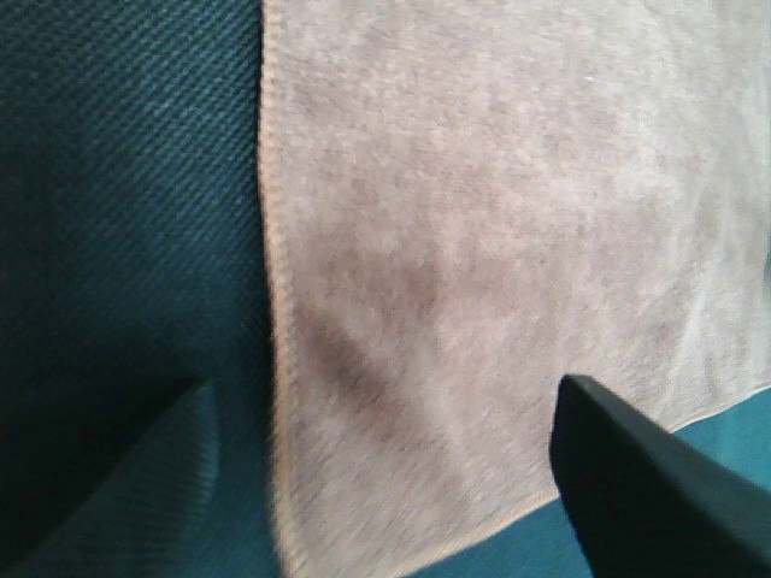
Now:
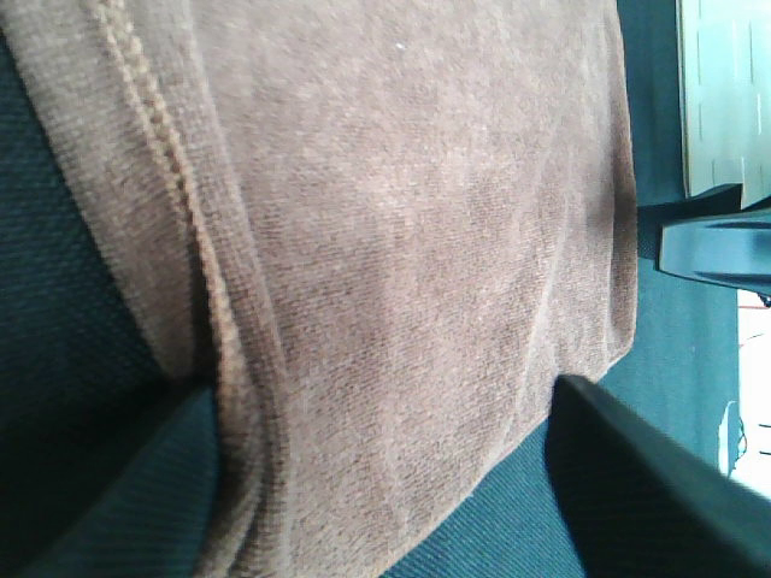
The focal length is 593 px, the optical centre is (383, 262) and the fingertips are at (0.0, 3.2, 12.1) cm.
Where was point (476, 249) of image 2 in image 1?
[640, 252]
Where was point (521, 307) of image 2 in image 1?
[677, 310]
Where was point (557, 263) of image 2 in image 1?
[711, 280]
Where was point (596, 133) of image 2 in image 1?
[750, 169]
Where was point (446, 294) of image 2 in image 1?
[613, 284]
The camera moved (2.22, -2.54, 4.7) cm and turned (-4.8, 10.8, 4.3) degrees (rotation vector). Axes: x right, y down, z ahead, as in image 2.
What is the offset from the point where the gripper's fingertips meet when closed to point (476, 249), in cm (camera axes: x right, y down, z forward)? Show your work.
Same point in image 1: (640, 252)
Lens distortion: small
With the camera's turn undone = (640, 252) rotated by (4.8, -10.8, -4.3) degrees = (514, 190)
Parallax in y = 190 - 249 = -59 px
Pixels from centre = 190 - 262 = -72 px
Depth = (focal length * move down - pixels from centre * move ahead) / parallax = (593 * (-2.54) - (-72) * 4.7) / (-59) = (-1506.22 - (-338.4)) / (-59) = -1167.82 / (-59) = 19.8 cm
Right of the camera = (x - centre x) * depth / focal length = (476 - 383) * 19.8 / 593 = 3.1 cm
Down from the camera = (y - centre y) * depth / focal length = (249 - 262) * 19.8 / 593 = -0.4 cm
From the fingertips = (right, down, depth) - fingertips = (3.1, -0.4, 19.8) - (0.0, 3.2, 12.1) = (3.1, -3.6, 7.7) cm
Would the fingertips close on that exact spot? no
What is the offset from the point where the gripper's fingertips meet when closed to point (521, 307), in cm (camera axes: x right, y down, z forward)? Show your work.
Same point in image 1: (677, 310)
Lens distortion: small
With the camera's turn undone = (677, 310) rotated by (4.8, -10.8, -4.3) degrees = (549, 242)
Parallax in y = 242 - 307 = -65 px
Pixels from centre = 242 - 262 = -20 px
Depth = (focal length * move down - pixels from centre * move ahead) / parallax = (593 * (-2.54) - (-20) * 4.7) / (-65) = (-1506.22 - (-94)) / (-65) = -1412.22 / (-65) = 21.7 cm
Right of the camera = (x - centre x) * depth / focal length = (521 - 383) * 21.7 / 593 = 5.0 cm
Down from the camera = (y - centre y) * depth / focal length = (307 - 262) * 21.7 / 593 = 1.6 cm
From the fingertips = (right, down, depth) - fingertips = (5.0, 1.6, 21.7) - (0.0, 3.2, 12.1) = (5.0, -1.6, 9.6) cm
Would the fingertips close on that exact spot? no
